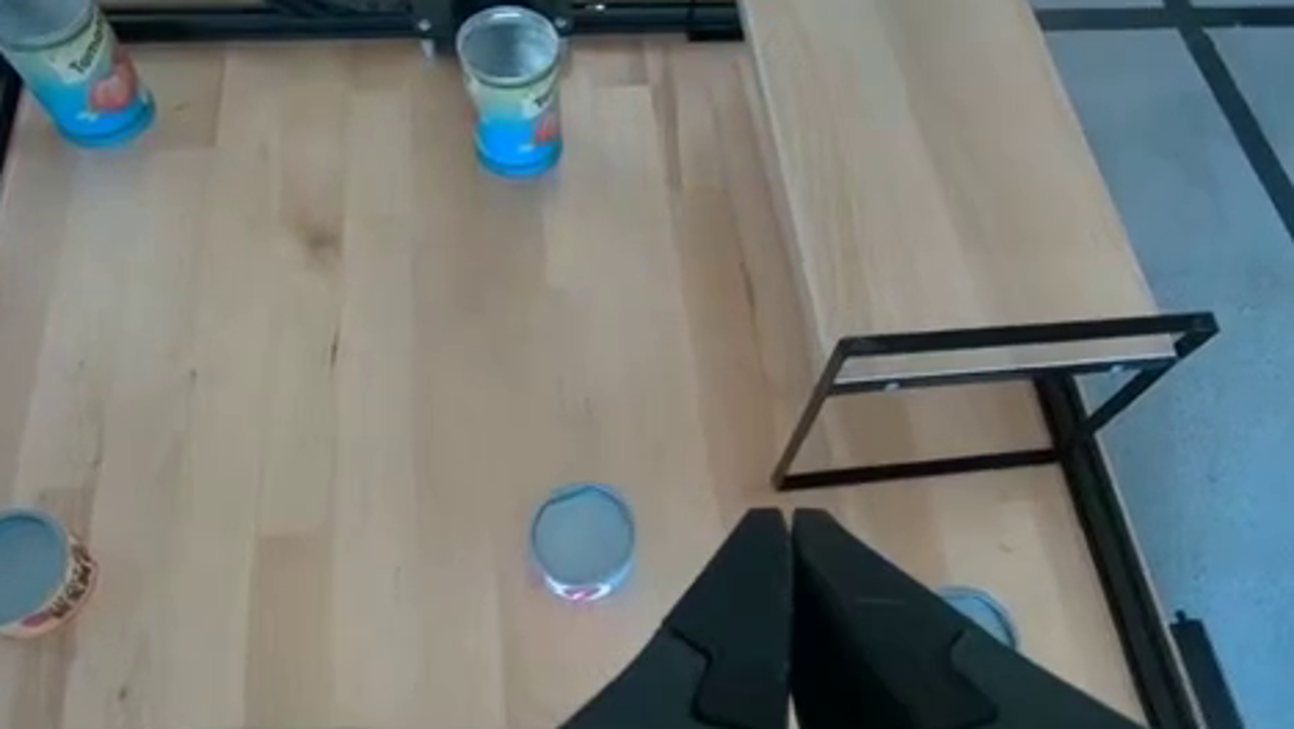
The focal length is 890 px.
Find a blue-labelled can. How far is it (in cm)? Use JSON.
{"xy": [37, 15], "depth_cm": 57.3}
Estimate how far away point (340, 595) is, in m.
0.53
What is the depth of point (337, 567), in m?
0.53
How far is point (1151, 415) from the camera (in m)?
1.60
